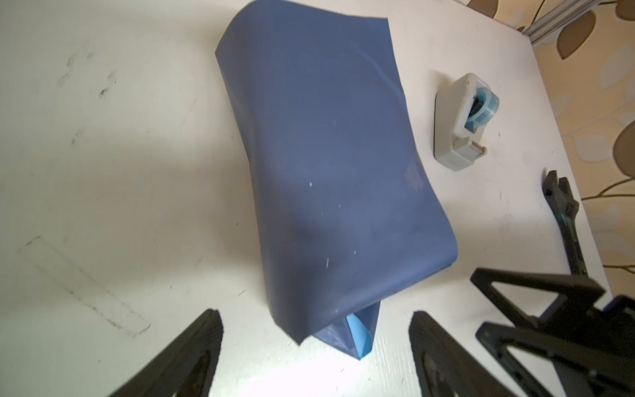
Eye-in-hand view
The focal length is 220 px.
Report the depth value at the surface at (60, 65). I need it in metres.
around 0.17 m
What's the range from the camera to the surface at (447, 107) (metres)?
around 0.32 m
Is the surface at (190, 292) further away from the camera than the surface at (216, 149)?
no
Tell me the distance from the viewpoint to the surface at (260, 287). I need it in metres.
around 0.19 m
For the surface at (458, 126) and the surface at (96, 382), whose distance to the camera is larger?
the surface at (458, 126)
